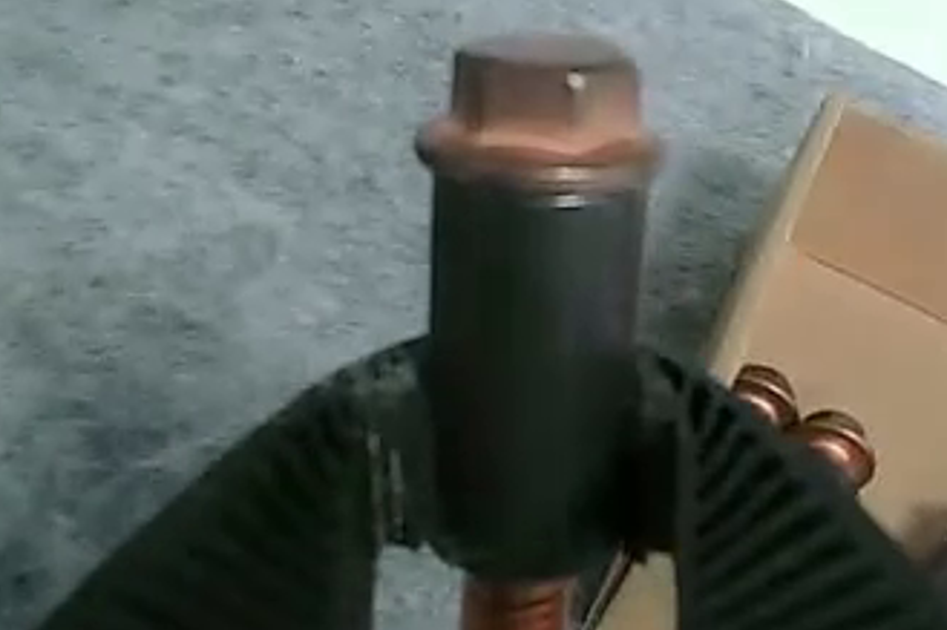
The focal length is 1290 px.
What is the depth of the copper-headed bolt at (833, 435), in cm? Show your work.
Real size ≈ 1.8 cm
Opposite edges: (810, 415), (874, 472)
Size in the image = √((874 − 810)² + (472 − 415)²) = 86 px
Distance from the camera = focal length × real size ÷ size in the image = 1290 × 1.8 ÷ 86 = 27.0 cm
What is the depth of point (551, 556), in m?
0.113
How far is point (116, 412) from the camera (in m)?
0.244
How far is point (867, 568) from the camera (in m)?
0.094
